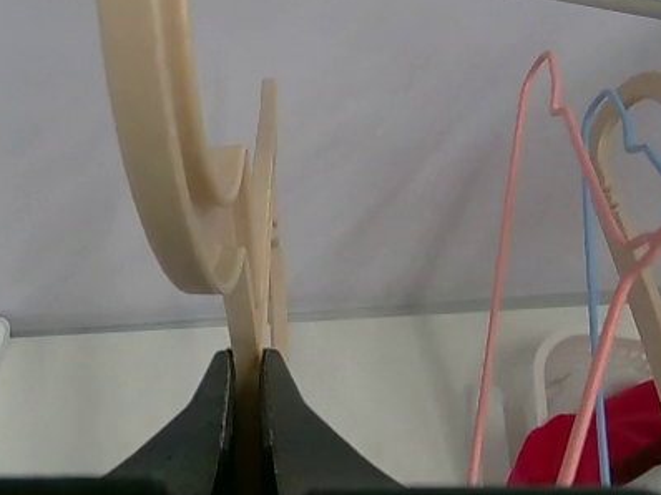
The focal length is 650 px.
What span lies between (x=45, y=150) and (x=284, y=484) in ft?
1.557

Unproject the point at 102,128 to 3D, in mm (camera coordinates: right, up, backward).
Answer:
(-174, 91, -484)

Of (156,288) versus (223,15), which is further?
(156,288)

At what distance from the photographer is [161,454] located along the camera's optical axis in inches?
3.33

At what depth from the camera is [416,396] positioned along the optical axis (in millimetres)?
694

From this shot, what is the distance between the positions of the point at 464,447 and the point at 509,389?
0.294ft

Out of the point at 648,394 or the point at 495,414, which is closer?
the point at 648,394

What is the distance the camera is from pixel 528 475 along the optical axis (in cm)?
56.8

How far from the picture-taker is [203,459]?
0.274 feet

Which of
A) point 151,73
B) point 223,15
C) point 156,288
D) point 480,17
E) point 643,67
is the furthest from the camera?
point 156,288

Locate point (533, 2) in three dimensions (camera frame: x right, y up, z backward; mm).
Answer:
(143, 173, -489)

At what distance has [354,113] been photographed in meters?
0.534

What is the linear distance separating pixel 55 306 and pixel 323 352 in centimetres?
28.6

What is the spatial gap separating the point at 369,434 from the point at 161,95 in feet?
2.056

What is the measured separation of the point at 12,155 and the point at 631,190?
1.929 feet

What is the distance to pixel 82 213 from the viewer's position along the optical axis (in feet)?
1.786

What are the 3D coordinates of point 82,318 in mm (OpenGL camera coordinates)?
(-260, -74, -653)

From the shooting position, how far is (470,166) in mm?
615

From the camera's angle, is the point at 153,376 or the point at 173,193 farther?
the point at 153,376

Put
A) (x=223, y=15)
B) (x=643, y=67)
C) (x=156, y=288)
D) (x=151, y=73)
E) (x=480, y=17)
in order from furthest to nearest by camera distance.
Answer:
(x=156, y=288)
(x=643, y=67)
(x=480, y=17)
(x=223, y=15)
(x=151, y=73)

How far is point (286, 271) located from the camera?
675mm

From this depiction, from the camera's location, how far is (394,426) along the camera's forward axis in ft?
2.189
